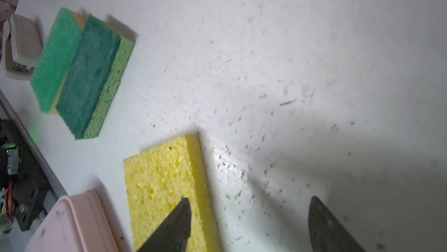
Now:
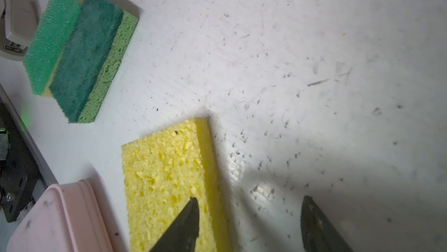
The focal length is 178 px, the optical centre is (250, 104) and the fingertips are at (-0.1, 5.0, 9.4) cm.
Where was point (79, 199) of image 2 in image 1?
[87, 209]
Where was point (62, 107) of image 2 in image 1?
[69, 125]
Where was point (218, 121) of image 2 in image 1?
[206, 136]
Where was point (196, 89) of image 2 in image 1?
[187, 107]
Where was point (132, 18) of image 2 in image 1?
[129, 42]
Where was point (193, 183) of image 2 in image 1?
[185, 192]
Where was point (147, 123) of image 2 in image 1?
[145, 138]
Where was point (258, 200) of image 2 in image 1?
[242, 204]
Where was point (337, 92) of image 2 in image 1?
[303, 111]
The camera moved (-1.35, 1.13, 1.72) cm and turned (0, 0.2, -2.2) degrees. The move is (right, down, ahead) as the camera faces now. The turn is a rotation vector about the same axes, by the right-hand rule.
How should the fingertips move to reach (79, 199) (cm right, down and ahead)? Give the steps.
Same point in image 1: (87, 209)
Lens distortion: small
With the camera's turn undone = (87, 209) rotated by (0, -0.2, 2.2) degrees = (82, 203)
Disparity in y = 203 − 199 = 4 px, too small to triangulate
Depth by eye ≈ 15.7 cm
Right of the camera ≈ -15.2 cm
Down from the camera ≈ 7.9 cm
From the fingertips = (right, down, depth) − fingertips = (-15.2, 7.9, 15.7) − (-0.1, 5.0, 9.4) = (-15.1, 2.9, 6.3) cm
Between the fingers? no
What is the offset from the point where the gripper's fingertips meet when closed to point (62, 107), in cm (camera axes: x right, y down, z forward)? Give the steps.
Same point in image 1: (69, 125)
Lens distortion: small, but non-square pixels can throw off triangulation
Depth by eye ≈ 18.0 cm
Right of the camera = (x − centre x) × depth ÷ focal length = (62 − 250) × 18.0 ÷ 178 = -19.0 cm
Down from the camera = (y − centre y) × depth ÷ focal length = (107 − 104) × 18.0 ÷ 178 = 0.3 cm
From the fingertips = (right, down, depth) − fingertips = (-19.0, 0.3, 18.0) − (-0.1, 5.0, 9.4) = (-18.9, -4.7, 8.6) cm
Between the fingers? no
